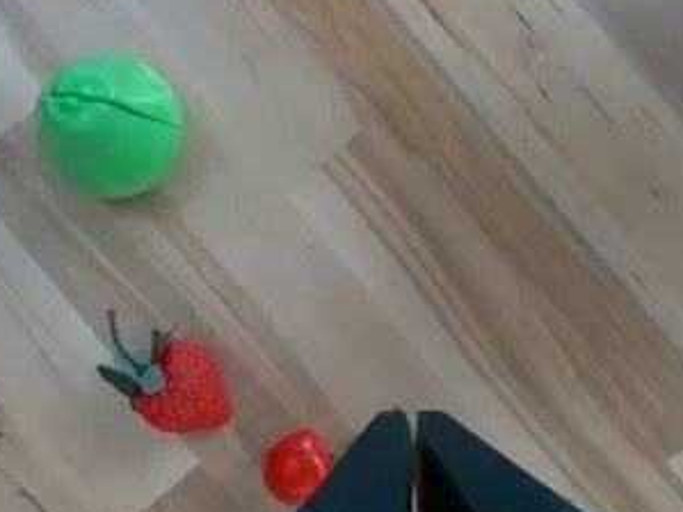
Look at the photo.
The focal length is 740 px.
At what distance from the camera does the spot at pixel (389, 120) appear in centimeters? Number only.
28.6
At what distance from the camera does the spot at pixel (382, 245) appear in centimeters? Number only.
28.0
At what distance from the camera does the spot at pixel (311, 126) appear in centimeters? Number only.
28.6
